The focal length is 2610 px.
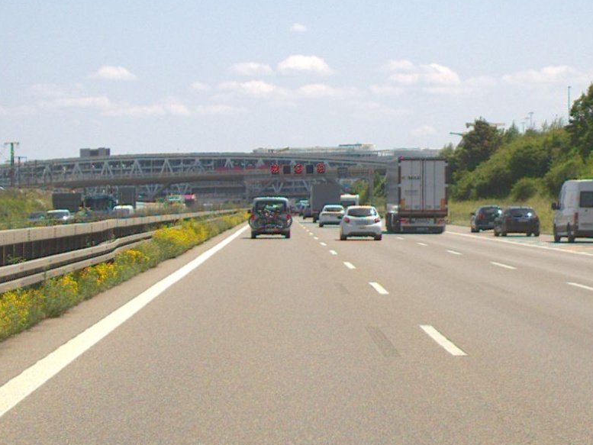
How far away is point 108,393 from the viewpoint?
1976cm

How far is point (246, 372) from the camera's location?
22017 mm

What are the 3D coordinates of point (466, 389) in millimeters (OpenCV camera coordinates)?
(1304, 1273, 20053)

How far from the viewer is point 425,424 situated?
1739 centimetres

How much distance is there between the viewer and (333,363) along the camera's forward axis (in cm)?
2311

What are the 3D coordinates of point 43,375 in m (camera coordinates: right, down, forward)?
(-2.10, 1.26, 21.63)

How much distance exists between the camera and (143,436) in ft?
53.4

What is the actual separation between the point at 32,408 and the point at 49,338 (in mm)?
8561

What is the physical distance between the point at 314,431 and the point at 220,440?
0.84 m

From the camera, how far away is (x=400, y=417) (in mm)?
17693

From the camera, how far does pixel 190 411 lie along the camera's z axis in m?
18.2

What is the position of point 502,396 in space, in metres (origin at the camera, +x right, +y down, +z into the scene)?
(1.52, 1.27, 19.23)

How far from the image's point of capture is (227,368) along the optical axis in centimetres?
2279

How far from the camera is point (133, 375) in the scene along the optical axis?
71.2ft
